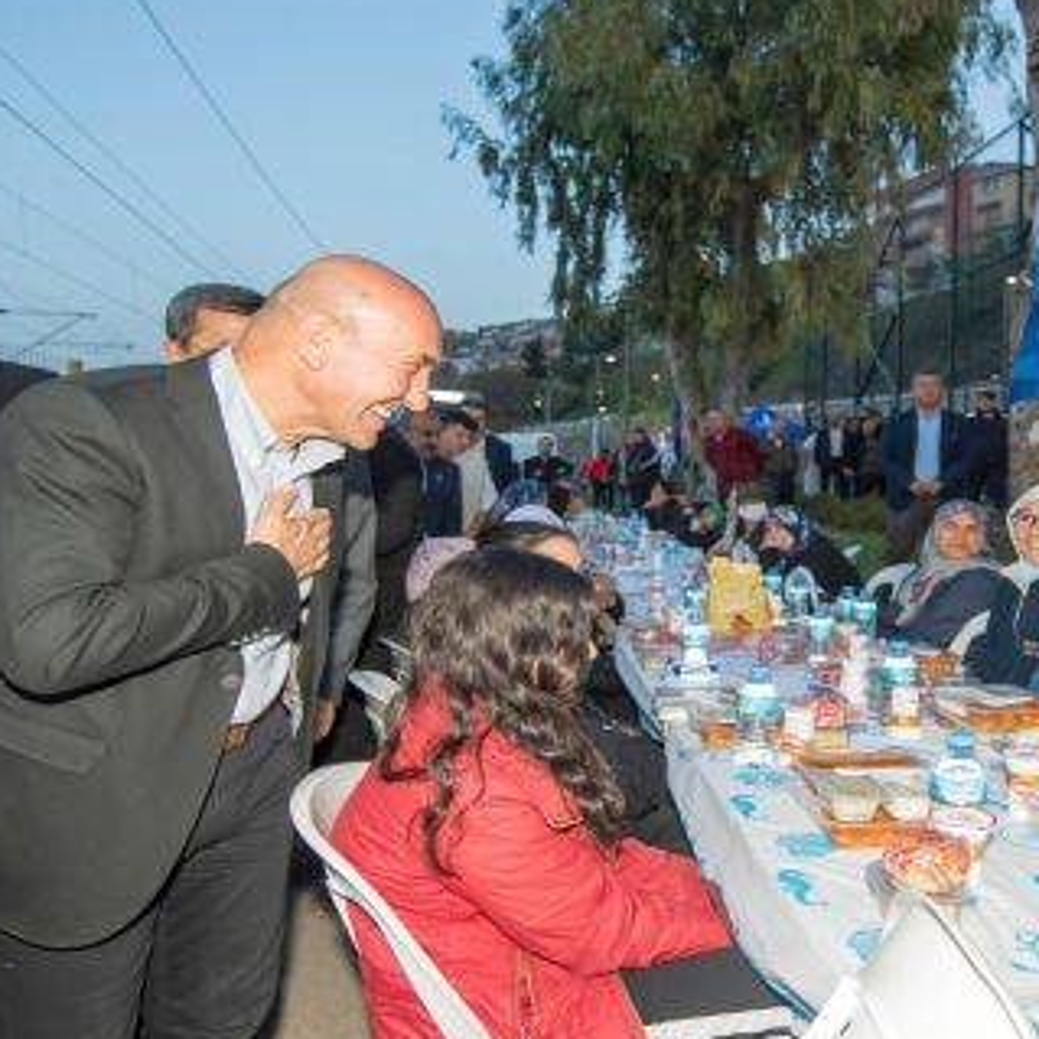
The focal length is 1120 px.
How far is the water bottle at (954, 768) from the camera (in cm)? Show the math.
Edge pixels: (959, 729), (959, 806)
Physical size ≈ 14.3 cm
Apparent size = 806 - 729 = 77 px
Depth = focal length · physical size / apparent size = 1120 · 14.3 / 77 = 208.0 cm
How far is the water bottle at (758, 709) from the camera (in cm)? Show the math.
Edge pixels: (758, 666), (758, 743)
Physical size ≈ 18.5 cm
Apparent size = 743 - 666 = 77 px
Depth = focal length · physical size / apparent size = 1120 · 18.5 / 77 = 269.1 cm
